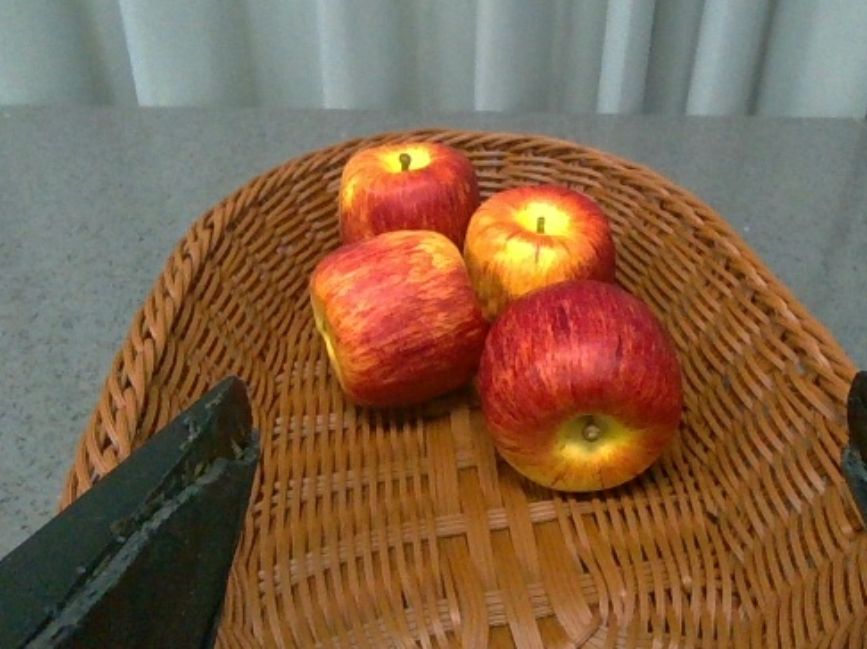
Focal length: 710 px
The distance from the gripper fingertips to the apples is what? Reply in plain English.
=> The apples is 15.9 cm away.
